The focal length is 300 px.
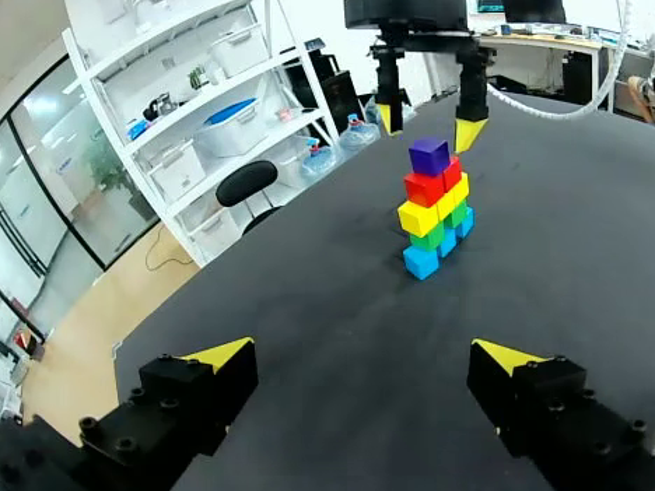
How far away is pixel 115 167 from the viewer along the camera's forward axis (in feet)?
8.371

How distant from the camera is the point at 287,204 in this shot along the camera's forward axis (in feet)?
1.932

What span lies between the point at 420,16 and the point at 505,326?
296 mm

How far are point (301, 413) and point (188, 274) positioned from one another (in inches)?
76.97

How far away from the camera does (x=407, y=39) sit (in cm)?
21.3

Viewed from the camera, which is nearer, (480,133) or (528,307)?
(528,307)

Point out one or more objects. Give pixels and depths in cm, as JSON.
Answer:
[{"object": "purple cube", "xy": [430, 155], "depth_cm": 26.6}]

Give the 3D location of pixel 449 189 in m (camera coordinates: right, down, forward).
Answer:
(0.134, -0.062, 0.302)

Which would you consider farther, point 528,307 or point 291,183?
point 291,183

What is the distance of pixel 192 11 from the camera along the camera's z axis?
107.5cm

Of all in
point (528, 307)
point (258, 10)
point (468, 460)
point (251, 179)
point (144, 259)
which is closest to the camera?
point (468, 460)

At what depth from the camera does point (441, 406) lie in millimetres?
229

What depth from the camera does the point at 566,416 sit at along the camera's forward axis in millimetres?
44

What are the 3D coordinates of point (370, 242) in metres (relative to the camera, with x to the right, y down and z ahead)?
(0.062, -0.004, 0.424)

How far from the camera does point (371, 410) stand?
252 mm

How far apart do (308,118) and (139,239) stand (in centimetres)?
247.0

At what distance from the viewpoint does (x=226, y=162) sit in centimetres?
151.9

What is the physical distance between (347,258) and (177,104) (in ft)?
4.657
